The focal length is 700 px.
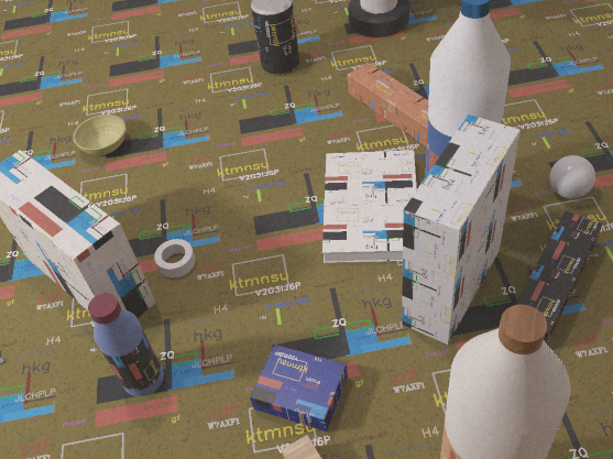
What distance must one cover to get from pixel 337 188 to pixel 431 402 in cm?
32.9

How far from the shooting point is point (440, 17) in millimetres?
1249

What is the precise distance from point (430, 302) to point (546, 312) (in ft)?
0.44

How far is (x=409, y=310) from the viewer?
2.659ft

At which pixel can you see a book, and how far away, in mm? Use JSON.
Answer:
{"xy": [367, 205], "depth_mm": 944}

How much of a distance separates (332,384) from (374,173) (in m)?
0.33

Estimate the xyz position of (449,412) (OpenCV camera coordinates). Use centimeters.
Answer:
(11.4, 14.5, 55.7)

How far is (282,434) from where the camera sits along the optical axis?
0.77 meters

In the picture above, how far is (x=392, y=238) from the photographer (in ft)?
2.96

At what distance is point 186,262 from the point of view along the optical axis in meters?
0.91

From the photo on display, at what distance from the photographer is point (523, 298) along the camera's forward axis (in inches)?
31.75

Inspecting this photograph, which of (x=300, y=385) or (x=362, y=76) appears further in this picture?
(x=362, y=76)

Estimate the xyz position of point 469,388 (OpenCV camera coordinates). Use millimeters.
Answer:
(119, 116, 512)

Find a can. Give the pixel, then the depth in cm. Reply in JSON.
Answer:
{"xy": [275, 32], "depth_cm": 111.8}

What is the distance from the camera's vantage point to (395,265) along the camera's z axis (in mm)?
901

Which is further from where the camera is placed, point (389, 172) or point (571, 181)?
point (389, 172)

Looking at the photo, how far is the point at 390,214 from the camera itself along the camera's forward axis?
930 mm

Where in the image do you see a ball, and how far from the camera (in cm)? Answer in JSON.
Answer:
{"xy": [572, 176], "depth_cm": 90.6}

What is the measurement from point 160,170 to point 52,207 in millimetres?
269
